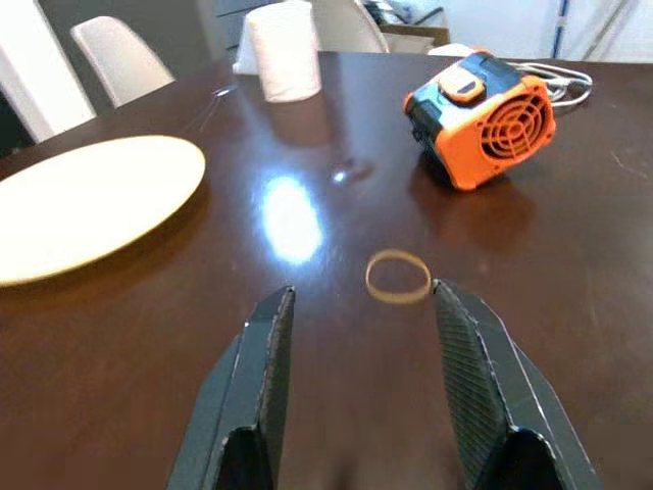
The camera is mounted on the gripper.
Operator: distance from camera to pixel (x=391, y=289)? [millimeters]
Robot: about 259 mm
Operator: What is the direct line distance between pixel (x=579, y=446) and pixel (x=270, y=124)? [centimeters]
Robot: about 47.6 cm
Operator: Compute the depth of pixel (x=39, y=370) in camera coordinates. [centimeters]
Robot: about 25.2 cm
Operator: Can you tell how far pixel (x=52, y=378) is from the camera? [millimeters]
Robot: about 246 mm
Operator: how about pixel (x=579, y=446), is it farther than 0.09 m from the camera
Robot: nope
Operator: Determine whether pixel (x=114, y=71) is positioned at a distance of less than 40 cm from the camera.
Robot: nope
